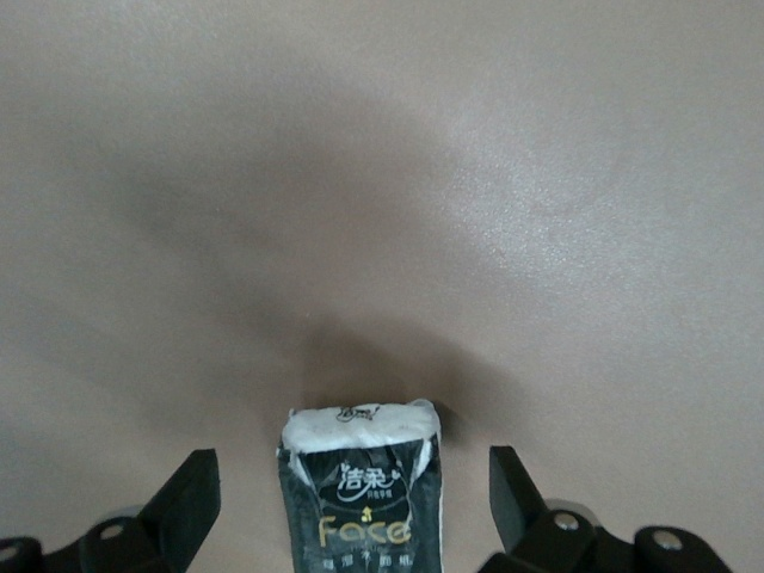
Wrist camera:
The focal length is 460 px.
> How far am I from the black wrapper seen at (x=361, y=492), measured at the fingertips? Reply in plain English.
Distance from the fingertips to the black wrapper seen at (x=361, y=492): 1.0 in.
